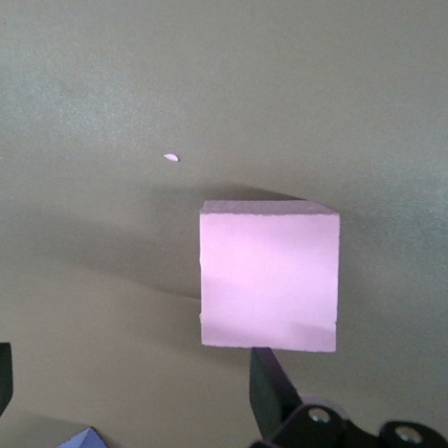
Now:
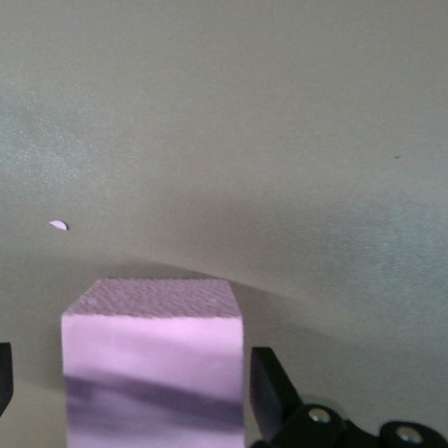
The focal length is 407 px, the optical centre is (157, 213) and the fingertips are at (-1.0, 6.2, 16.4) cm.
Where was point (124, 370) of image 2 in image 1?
[247, 255]
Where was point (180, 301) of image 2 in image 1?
[284, 209]
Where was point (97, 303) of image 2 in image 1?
[219, 209]
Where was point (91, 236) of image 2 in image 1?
[199, 166]
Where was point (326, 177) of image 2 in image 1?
[399, 114]
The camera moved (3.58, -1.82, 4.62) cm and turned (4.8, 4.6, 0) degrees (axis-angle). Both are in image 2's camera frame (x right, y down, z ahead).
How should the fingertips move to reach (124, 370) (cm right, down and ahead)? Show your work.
Match in image 1: (247, 255)
Lens distortion: small
Without the rotation = (247, 255) rotated by (-4.8, -4.6, 0) degrees = (214, 289)
Parallax in x = 214 - 124 = 90 px
Pixels from centre = 214 - 157 = 57 px
Depth = (focal length × move right - pixels from centre × move ahead) / parallax = (407 × 3.58 - 57 × 4.62) / 90 = (1457.06 - 263.34) / 90 = 1193.72 / 90 = 13.3 cm
Right of the camera = (x - centre x) × depth / focal length = (124 - 157) × 13.3 / 407 = -1.1 cm
Down from the camera = (y - centre y) × depth / focal length = (370 - 213) × 13.3 / 407 = 5.1 cm
Offset = (right, down, depth) - fingertips = (-1.1, 5.1, 13.3) - (-1.0, 6.2, 16.4) = (-0.1, -1.1, -3.1) cm
Would closing now pinch that exact spot? maybe
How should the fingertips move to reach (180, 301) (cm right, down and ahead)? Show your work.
Match in image 1: (284, 209)
Lens distortion: small
Without the rotation = (284, 209) rotated by (-4.8, -4.6, 0) degrees = (249, 243)
Parallax in x = 249 - 180 = 69 px
Pixels from centre = 249 - 157 = 92 px
Depth = (focal length × move right - pixels from centre × move ahead) / parallax = (407 × 3.58 - 92 × 4.62) / 69 = (1457.06 - 425.04) / 69 = 1032.02 / 69 = 15.0 cm
Right of the camera = (x - centre x) × depth / focal length = (180 - 157) × 15.0 / 407 = 0.8 cm
Down from the camera = (y - centre y) × depth / focal length = (301 - 213) × 15.0 / 407 = 3.2 cm
Offset = (right, down, depth) - fingertips = (0.8, 3.2, 15.0) - (-1.0, 6.2, 16.4) = (1.8, -3.0, -1.4) cm
Would closing now pinch that exact spot? no
